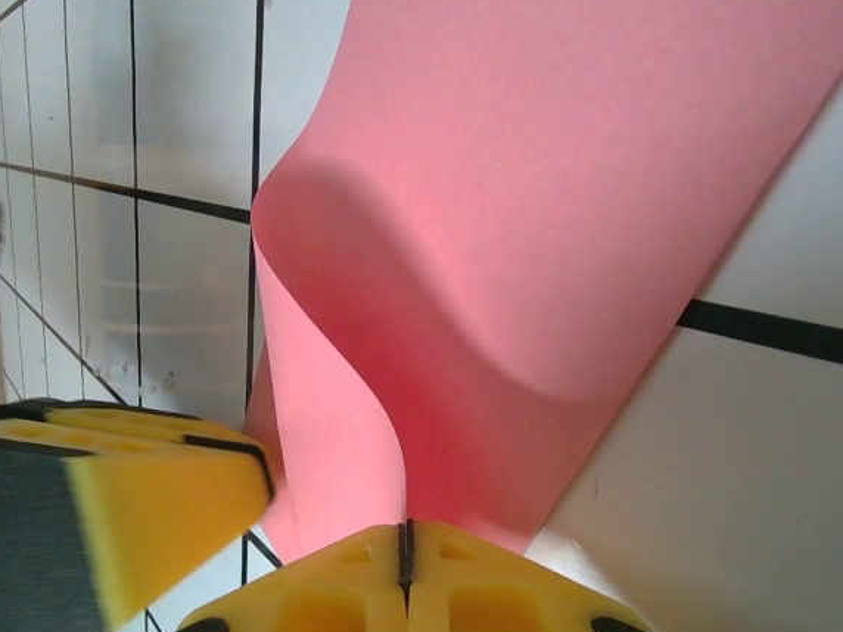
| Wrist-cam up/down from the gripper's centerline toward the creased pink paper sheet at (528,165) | Up |
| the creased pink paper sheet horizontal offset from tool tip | Right: 19 millimetres |
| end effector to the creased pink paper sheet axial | 28 millimetres |
